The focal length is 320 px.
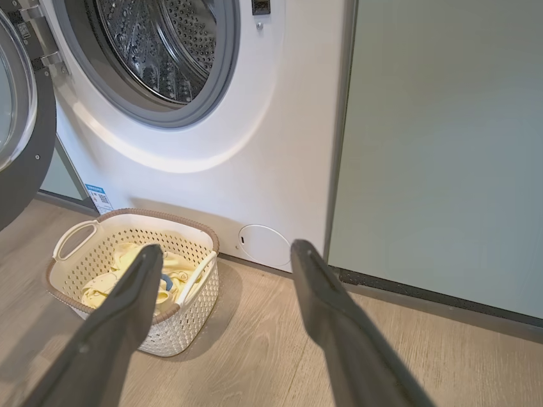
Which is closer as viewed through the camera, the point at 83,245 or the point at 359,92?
the point at 359,92

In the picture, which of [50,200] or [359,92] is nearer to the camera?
[359,92]

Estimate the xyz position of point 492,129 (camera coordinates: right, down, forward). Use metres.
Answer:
(0.232, -0.078, 0.363)

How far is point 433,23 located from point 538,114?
13.9 centimetres

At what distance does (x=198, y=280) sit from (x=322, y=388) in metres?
0.256

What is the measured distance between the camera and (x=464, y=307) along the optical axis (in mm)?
568

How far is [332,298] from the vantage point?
8.4cm

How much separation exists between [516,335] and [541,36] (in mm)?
479

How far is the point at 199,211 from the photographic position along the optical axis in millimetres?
630

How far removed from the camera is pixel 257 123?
462 mm

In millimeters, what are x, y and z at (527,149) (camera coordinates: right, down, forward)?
(269, -56, 362)

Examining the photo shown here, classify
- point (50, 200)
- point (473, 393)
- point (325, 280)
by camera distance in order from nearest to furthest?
point (325, 280) < point (473, 393) < point (50, 200)

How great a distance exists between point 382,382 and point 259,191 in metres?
0.478

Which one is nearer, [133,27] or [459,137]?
[459,137]

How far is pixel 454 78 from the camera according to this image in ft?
1.132

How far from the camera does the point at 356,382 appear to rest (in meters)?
0.069

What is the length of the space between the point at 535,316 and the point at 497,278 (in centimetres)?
9.2

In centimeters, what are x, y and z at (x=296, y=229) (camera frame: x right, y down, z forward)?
(4.2, 4.5, 55.9)

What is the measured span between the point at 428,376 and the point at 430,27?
1.599ft

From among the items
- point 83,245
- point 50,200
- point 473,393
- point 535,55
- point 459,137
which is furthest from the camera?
point 50,200

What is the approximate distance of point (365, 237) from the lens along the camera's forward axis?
0.515 m

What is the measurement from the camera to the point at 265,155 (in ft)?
1.593

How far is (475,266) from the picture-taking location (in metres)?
0.477
